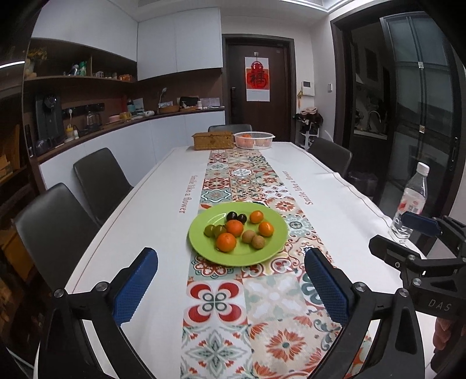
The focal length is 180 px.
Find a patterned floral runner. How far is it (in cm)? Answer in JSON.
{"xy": [259, 320], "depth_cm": 22.5}
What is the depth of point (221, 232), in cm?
37.3
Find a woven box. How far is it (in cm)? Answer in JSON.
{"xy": [215, 140], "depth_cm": 108.5}
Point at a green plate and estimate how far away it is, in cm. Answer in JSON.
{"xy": [243, 254], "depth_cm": 34.4}
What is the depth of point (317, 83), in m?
1.844
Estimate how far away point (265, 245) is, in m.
0.359
